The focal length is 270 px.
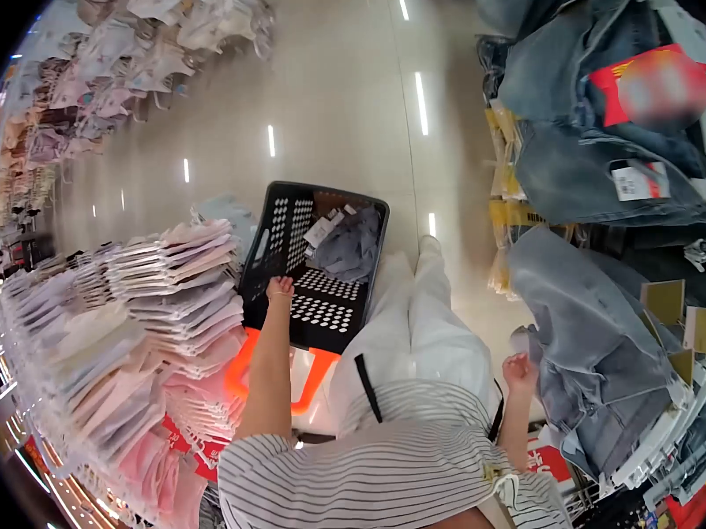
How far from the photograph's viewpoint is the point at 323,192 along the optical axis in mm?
1093

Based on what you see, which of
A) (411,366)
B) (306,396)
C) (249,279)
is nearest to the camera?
(411,366)

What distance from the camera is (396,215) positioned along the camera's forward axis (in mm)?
1201

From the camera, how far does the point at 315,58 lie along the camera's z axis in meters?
1.036

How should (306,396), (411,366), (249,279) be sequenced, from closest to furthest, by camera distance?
(411,366)
(306,396)
(249,279)

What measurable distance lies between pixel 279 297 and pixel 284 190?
43.0cm

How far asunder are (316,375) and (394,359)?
0.736 ft

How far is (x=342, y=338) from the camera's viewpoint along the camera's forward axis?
2.658 ft

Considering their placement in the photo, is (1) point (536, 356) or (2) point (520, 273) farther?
(2) point (520, 273)

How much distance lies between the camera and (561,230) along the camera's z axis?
0.917 m

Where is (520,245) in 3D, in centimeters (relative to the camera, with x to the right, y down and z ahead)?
(47.2, -5.5, 65.8)

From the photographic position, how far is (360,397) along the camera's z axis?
468 mm

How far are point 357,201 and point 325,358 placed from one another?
0.633 metres

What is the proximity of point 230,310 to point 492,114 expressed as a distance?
1.210 meters

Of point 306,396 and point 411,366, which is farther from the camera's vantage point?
point 306,396

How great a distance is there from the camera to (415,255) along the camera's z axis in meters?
1.249

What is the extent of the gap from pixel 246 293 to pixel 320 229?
478 millimetres

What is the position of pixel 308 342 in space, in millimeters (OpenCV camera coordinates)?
(-128, 218, 731)

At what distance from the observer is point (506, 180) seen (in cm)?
94.7

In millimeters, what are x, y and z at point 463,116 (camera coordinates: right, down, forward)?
(484, -666, 1005)

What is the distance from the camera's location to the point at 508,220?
987 millimetres

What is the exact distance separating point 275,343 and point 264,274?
0.454 m
